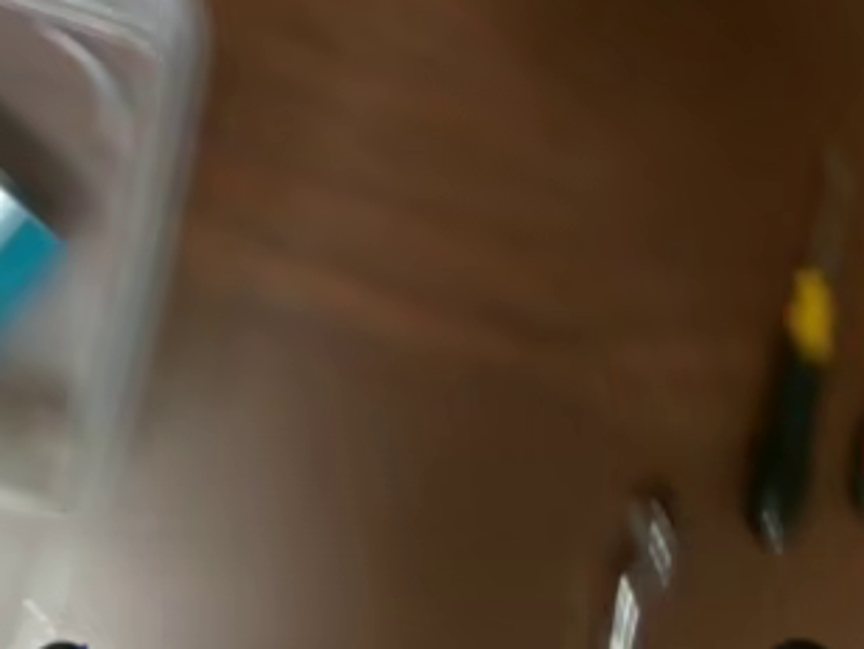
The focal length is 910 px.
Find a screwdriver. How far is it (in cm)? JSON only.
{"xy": [806, 334], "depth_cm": 33.9}
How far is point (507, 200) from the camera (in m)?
0.316
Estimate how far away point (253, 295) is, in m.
0.307
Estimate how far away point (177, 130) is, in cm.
29.2
